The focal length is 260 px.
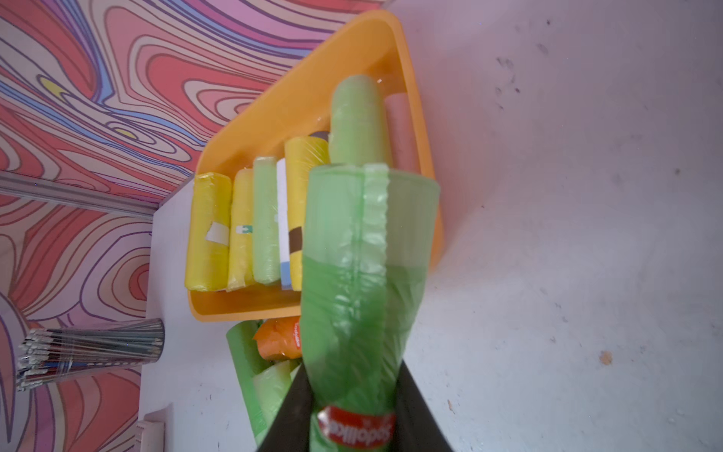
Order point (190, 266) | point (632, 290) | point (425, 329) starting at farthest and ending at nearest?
point (190, 266)
point (425, 329)
point (632, 290)

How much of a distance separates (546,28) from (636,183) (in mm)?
139

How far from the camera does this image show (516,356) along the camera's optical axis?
199 millimetres

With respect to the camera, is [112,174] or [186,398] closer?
[186,398]

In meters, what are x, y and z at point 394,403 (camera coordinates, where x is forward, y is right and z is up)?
(0.076, 0.009, -0.048)

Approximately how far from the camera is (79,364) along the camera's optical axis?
41.3 centimetres

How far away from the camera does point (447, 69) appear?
26.7 cm

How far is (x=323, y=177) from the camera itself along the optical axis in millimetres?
81

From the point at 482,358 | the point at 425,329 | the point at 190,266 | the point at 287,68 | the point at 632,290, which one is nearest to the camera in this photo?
the point at 632,290

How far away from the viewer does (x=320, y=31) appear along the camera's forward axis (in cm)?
37.2

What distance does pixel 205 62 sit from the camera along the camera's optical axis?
0.38 meters

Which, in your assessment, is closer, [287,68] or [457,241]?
[457,241]

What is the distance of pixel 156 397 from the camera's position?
0.50 meters

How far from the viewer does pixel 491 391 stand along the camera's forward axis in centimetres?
20.4

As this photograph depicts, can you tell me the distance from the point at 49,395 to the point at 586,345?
33.77 inches

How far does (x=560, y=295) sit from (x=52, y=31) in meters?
0.63

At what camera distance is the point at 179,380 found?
45.8 cm

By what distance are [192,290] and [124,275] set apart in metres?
0.50

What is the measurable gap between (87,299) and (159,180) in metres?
0.30

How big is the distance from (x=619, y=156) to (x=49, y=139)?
32.08 inches

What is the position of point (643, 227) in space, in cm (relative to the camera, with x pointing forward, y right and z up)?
(17.5, 18.1, -0.1)

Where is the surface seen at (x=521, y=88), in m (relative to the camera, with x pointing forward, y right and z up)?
(0.227, 0.136, 0.110)
